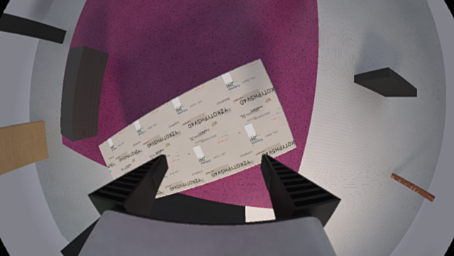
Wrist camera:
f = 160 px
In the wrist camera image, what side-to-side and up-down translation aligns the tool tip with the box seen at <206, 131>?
left: 0.9 centimeters, then up: 1.3 centimeters
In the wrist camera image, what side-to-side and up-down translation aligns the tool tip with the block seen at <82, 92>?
left: 24.7 centimeters, then up: 6.1 centimeters
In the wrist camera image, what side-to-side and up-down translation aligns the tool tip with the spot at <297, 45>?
right: 12.2 centimeters, then up: 11.8 centimeters
